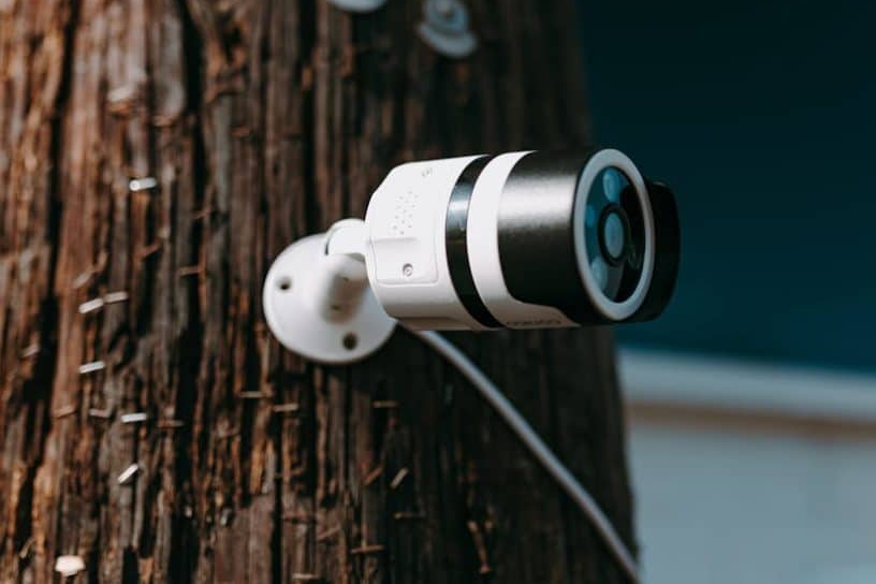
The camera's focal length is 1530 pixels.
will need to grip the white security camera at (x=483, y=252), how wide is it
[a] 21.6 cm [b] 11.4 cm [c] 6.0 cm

[c]

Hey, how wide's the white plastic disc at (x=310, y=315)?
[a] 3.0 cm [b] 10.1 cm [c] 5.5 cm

[c]

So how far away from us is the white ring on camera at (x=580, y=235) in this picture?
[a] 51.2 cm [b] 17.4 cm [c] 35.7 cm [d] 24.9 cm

[a]

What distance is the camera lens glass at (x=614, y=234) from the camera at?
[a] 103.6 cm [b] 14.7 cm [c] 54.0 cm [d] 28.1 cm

[c]

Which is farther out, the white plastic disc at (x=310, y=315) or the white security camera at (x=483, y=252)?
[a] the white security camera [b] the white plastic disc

[b]

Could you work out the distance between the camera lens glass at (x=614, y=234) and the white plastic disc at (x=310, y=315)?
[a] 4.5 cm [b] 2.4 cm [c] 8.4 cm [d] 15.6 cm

[d]

